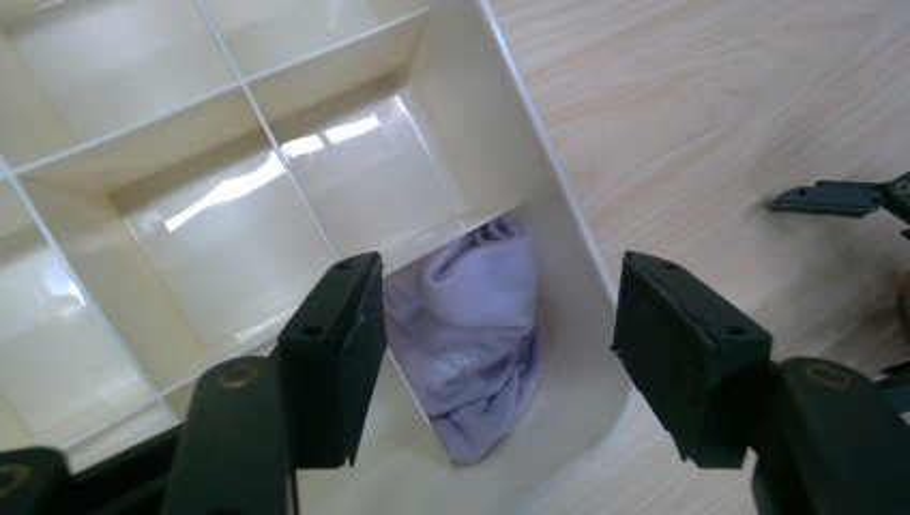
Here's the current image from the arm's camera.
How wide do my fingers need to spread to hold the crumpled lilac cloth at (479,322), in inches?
1.9
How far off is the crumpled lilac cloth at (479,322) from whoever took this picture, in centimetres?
15.1
